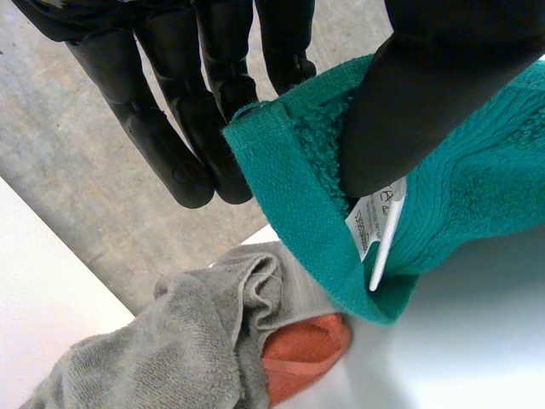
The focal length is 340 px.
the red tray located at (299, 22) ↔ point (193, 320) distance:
not in view
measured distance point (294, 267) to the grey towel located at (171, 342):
5.6 inches
